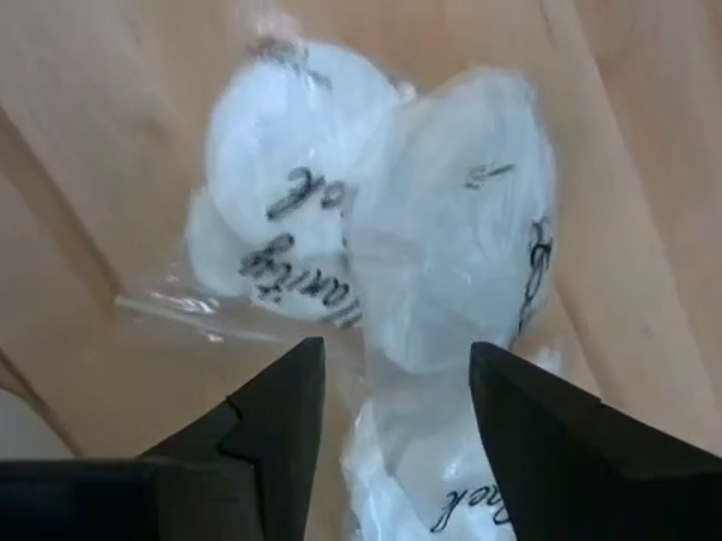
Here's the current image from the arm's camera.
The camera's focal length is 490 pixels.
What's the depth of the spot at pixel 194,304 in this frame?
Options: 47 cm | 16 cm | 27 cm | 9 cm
16 cm
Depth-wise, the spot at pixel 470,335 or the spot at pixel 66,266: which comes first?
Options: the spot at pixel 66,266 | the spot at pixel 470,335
the spot at pixel 470,335
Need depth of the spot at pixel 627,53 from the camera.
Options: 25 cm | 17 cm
17 cm
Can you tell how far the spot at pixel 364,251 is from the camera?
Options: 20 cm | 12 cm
12 cm
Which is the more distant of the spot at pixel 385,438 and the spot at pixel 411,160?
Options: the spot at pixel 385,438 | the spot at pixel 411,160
the spot at pixel 385,438
